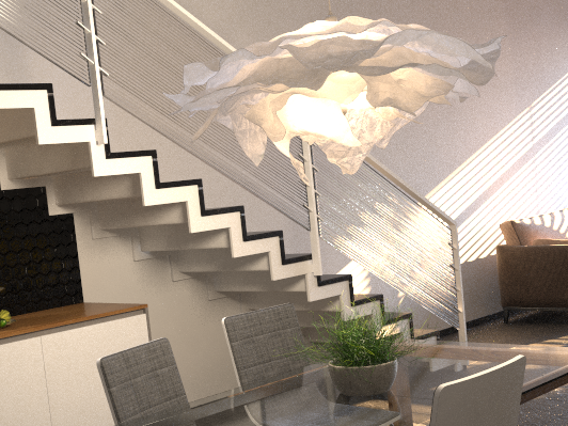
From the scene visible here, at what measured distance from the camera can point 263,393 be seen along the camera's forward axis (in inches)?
134

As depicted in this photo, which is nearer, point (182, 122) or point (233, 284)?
point (182, 122)

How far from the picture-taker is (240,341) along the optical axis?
13.3ft

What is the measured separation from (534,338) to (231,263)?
3.16 m

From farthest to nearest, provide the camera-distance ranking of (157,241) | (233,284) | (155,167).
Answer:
(233,284) > (157,241) > (155,167)

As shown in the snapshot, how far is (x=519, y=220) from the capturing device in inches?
339

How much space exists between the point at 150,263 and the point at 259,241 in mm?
905

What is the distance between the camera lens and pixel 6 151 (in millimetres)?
5129

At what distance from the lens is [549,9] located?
9855 millimetres

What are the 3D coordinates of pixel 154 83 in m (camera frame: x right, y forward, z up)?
(-0.65, 4.77, 0.65)

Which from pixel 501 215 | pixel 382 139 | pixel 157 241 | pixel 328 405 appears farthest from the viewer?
pixel 501 215

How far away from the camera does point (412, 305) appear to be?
794 centimetres

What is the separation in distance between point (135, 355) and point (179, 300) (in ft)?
8.59

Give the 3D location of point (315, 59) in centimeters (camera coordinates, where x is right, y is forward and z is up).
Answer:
(9, 286, 45)

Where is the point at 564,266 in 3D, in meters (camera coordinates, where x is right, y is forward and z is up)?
(2.31, 8.11, -0.45)

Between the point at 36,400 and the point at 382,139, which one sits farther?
the point at 36,400

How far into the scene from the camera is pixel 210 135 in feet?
16.5

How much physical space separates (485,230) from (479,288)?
54 cm

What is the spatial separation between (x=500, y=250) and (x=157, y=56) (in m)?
4.64

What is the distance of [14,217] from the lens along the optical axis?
5173 mm

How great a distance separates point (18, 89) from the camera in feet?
13.9

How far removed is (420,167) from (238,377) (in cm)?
447
